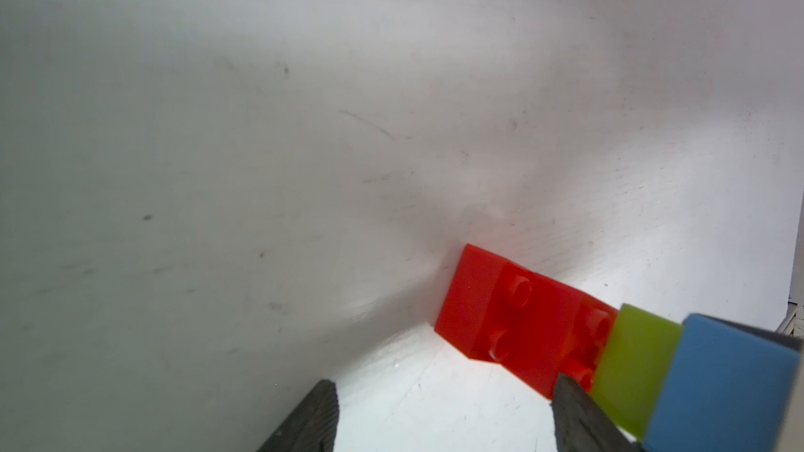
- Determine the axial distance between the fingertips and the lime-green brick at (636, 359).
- 0.5 centimetres.
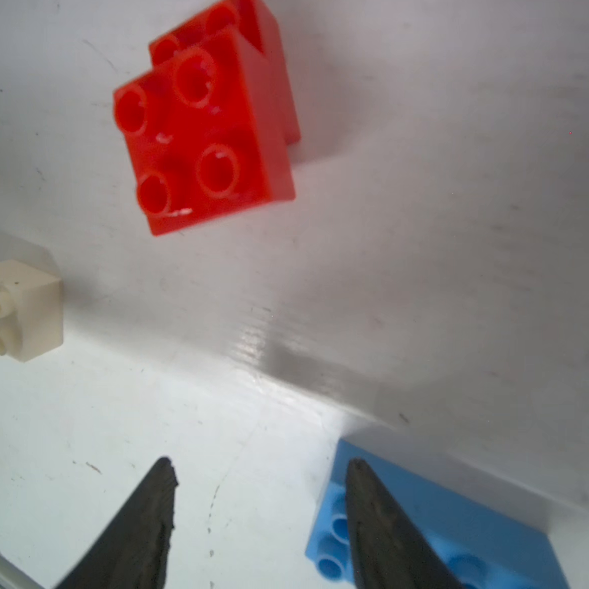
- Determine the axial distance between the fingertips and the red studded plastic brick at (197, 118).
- 1.8 centimetres.
